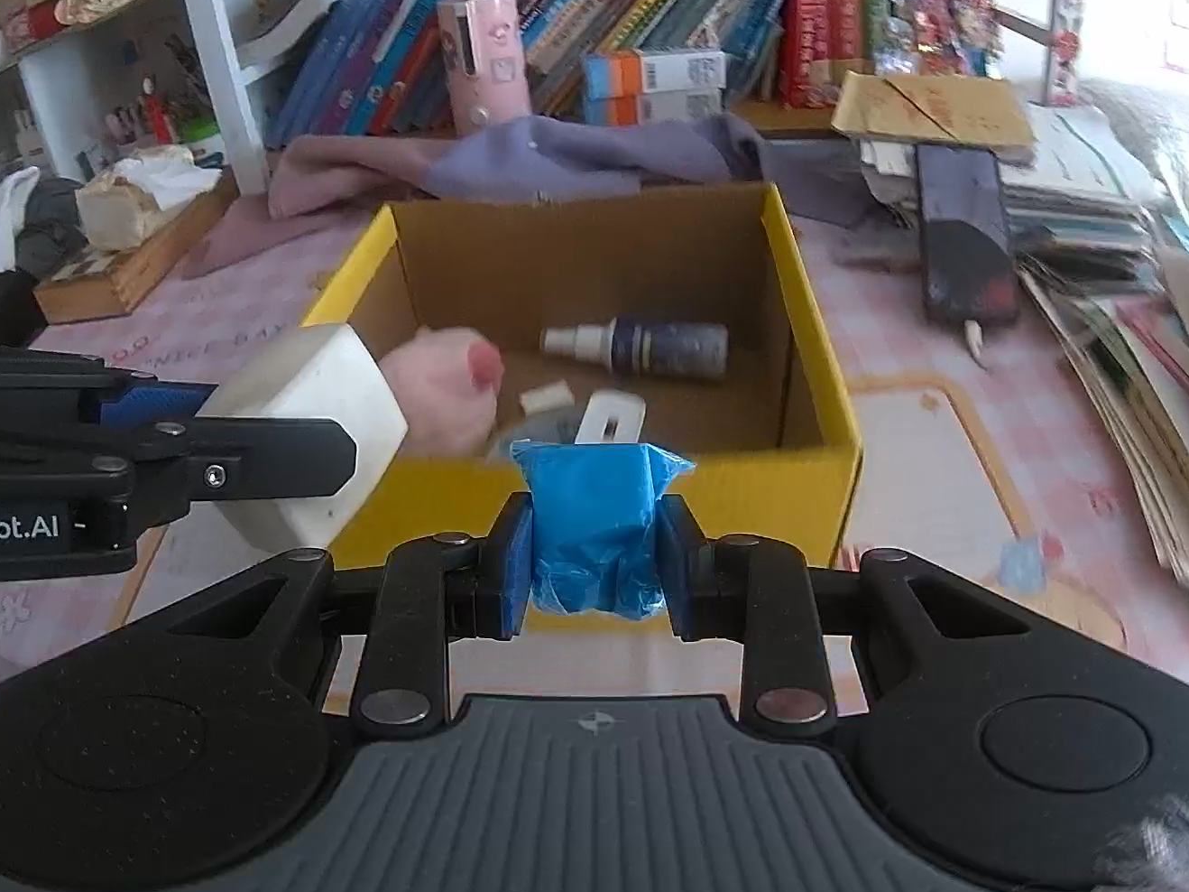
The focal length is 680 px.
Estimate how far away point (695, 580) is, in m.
0.095
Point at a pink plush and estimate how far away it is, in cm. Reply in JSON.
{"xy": [448, 382], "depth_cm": 33.5}
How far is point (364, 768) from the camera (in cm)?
4.5
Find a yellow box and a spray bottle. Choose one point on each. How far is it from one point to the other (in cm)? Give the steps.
Yellow box: pixel (830, 472), depth ~ 21.6 cm
Spray bottle: pixel (640, 345), depth ~ 41.6 cm
Gap across the image ~ 6.7 cm
Depth gap = 41.6 - 21.6 = 20.0 cm
Straight-line distance = sqrt(gap across the image**2 + depth gap**2) = sqrt(6.7**2 + 20.0**2) = 21.1 cm
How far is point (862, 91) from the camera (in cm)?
57.5
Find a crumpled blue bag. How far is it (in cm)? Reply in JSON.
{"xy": [596, 515], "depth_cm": 13.3}
